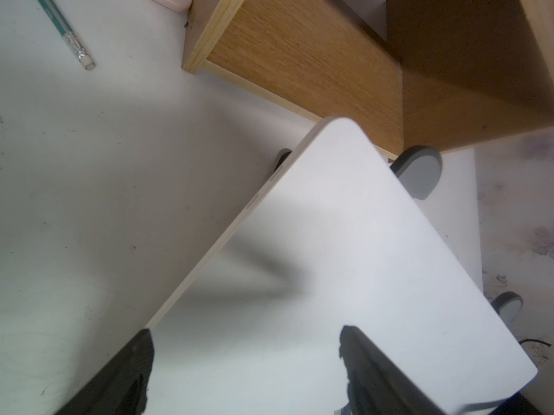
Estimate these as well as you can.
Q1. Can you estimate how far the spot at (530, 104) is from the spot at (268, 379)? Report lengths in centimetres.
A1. 34.6 centimetres.

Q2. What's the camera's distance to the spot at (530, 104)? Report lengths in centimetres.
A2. 26.9 centimetres.

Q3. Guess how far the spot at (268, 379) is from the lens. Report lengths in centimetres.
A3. 14.0 centimetres.

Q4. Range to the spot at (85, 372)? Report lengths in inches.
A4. 5.2 inches.

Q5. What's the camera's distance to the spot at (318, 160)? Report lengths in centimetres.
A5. 9.4 centimetres.

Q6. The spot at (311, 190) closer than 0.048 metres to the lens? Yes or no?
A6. No.

